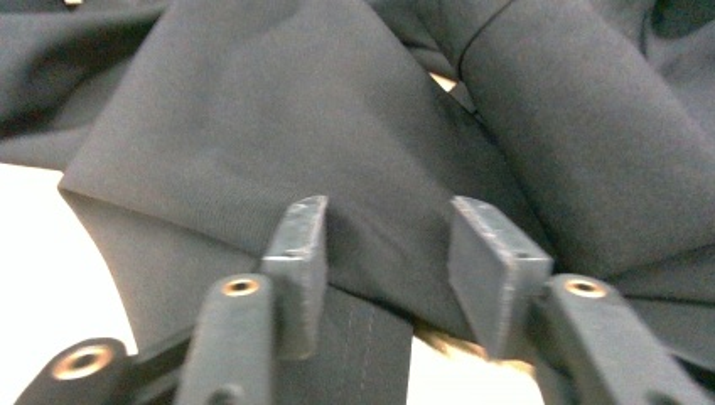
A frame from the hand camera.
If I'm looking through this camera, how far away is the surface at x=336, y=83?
15.0 centimetres
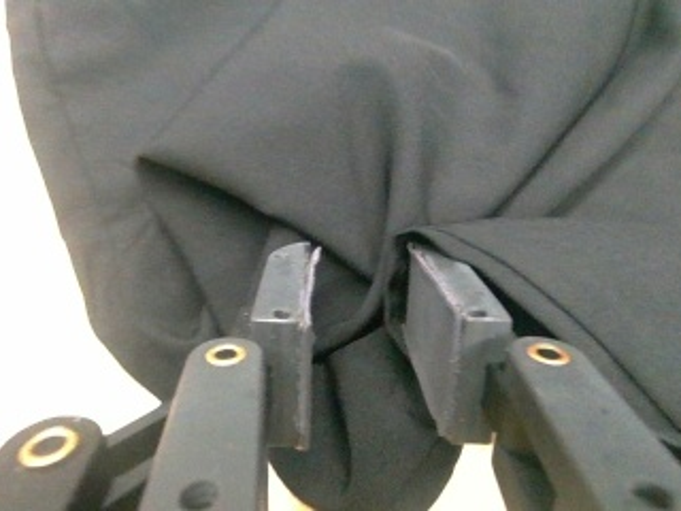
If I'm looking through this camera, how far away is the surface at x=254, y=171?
11.8 centimetres
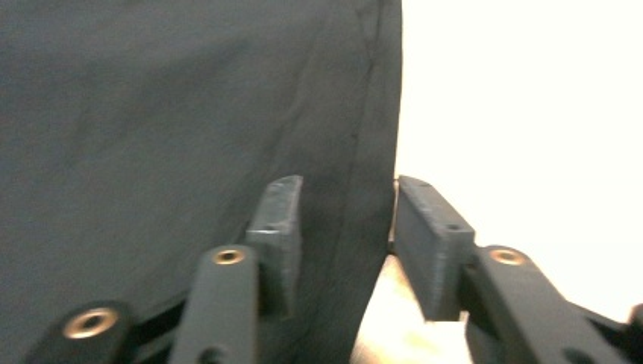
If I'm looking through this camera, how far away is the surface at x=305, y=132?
12.5 centimetres
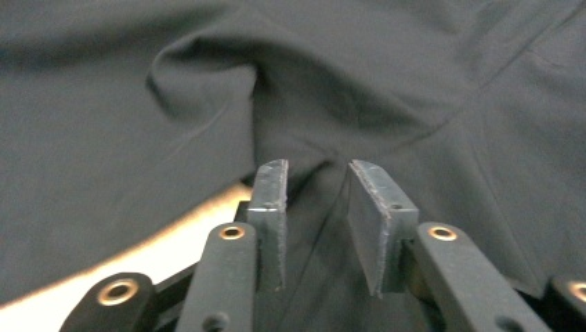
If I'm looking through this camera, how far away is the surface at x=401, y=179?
15.7 centimetres
